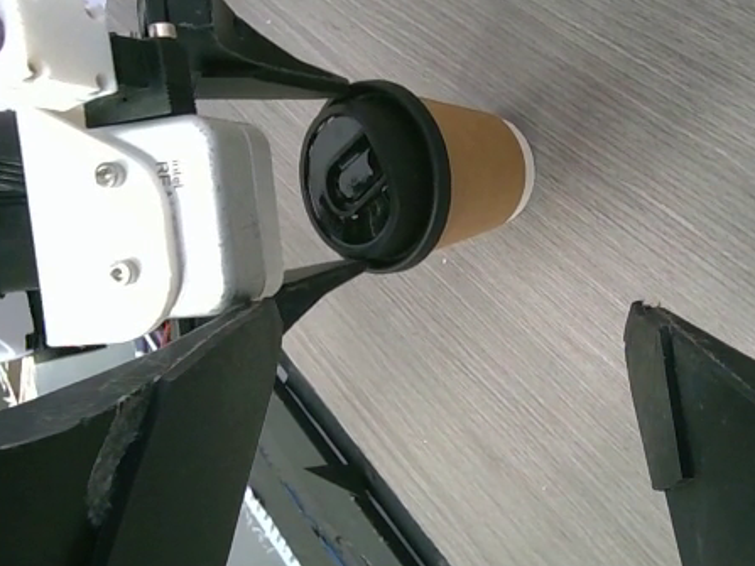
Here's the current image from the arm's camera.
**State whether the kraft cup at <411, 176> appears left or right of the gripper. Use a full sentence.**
From the hand's current position, the kraft cup at <411, 176> is to the left.

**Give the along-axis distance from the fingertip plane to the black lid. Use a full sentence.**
The fingertips would draw even with the black lid after a forward move of 127 millimetres.

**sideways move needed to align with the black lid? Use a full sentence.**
To line the gripper up with the black lid, it needs to move 40 millimetres left.

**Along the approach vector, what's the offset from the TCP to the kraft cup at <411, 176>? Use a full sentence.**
The approach depth from the fingertips to the kraft cup at <411, 176> is about 117 millimetres.

